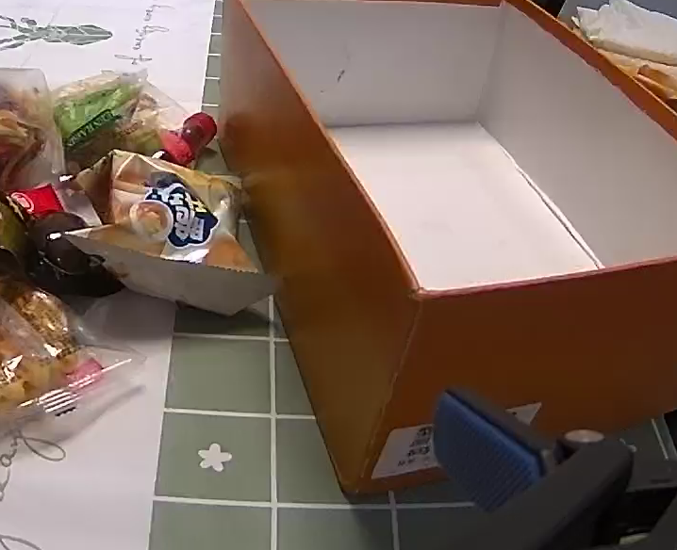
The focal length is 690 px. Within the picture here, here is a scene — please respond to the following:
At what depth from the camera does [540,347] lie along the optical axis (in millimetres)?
252

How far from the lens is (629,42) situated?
3.503 feet

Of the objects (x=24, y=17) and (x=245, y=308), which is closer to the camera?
(x=245, y=308)

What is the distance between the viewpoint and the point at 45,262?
319 mm

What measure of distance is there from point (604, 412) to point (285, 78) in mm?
214

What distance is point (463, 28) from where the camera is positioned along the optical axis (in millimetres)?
488

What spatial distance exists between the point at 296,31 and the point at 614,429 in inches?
12.28

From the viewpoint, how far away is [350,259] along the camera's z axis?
0.860 ft

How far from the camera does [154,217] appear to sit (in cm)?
32.5

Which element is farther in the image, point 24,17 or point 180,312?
point 24,17

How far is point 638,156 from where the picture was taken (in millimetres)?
380

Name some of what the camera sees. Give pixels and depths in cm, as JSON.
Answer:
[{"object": "orange cardboard box", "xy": [504, 237], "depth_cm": 43.9}]

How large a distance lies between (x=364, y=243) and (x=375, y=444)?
76 millimetres

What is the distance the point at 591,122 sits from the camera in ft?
1.365

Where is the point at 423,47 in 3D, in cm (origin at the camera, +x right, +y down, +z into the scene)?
(6.5, -16.1, 48.8)

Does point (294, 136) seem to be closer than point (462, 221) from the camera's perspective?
Yes

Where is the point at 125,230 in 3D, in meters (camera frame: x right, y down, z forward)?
(-0.097, -0.020, 0.315)
